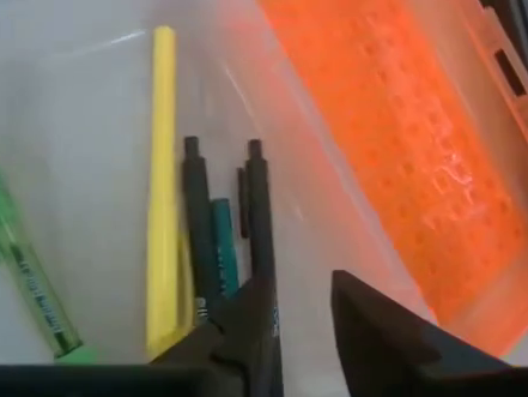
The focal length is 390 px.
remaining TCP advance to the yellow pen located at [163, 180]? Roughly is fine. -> 0.05m.
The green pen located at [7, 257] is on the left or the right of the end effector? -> The answer is left.
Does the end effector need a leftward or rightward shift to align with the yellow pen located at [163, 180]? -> It's left for the yellow pen located at [163, 180].
